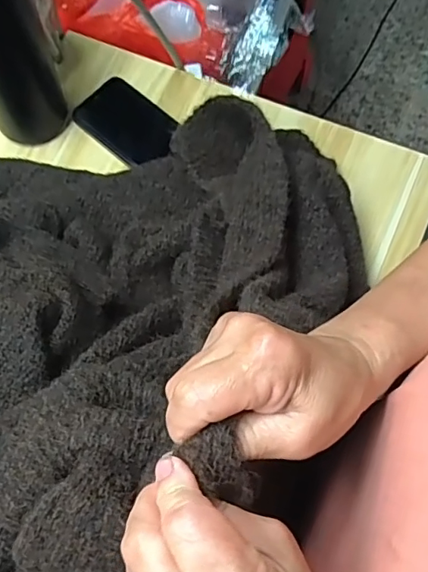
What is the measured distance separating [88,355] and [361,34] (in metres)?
1.52

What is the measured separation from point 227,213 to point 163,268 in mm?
83

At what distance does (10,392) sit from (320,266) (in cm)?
29.1

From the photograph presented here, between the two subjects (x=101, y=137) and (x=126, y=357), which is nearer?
(x=126, y=357)

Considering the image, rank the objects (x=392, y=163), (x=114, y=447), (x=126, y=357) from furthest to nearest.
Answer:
(x=392, y=163)
(x=126, y=357)
(x=114, y=447)

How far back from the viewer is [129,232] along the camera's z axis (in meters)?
0.53

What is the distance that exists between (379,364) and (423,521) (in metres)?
0.08

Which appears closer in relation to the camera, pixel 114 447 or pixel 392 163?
pixel 114 447

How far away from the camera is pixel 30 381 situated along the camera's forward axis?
0.34 m

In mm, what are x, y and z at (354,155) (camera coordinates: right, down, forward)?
(155, -132, 630)

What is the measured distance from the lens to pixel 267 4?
683 millimetres

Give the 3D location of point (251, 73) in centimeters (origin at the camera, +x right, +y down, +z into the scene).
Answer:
(3.9, -23.1, 66.7)

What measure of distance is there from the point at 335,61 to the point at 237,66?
1.03 m

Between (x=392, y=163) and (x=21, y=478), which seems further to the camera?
(x=392, y=163)

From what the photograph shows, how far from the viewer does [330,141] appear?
25.39 inches

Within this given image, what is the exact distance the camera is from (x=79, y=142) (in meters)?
0.63

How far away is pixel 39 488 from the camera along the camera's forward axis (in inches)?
10.32

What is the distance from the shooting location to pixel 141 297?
0.50 m

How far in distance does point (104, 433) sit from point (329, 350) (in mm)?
126

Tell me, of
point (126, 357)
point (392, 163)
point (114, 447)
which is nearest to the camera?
point (114, 447)

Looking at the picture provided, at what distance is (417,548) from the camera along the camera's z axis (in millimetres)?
206

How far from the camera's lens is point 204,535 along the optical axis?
159mm

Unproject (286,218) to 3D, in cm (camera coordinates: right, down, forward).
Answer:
(6.3, -5.1, 48.3)
